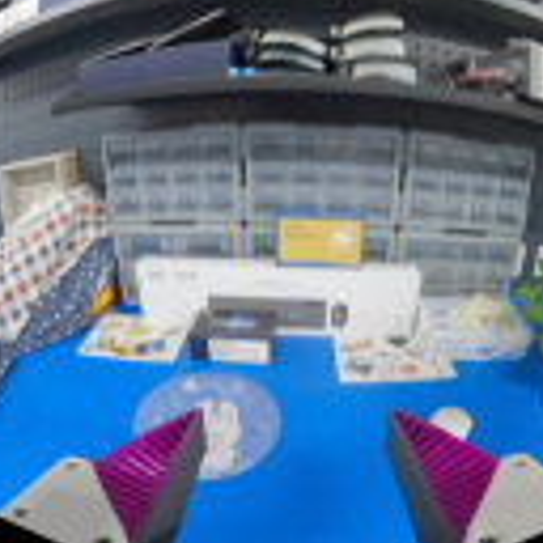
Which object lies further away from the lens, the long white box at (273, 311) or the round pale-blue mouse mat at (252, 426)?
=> long white box
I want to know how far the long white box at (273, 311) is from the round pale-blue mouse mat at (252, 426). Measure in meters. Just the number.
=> 0.241
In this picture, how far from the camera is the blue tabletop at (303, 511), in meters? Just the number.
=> 0.362
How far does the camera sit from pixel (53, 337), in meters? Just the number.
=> 0.652
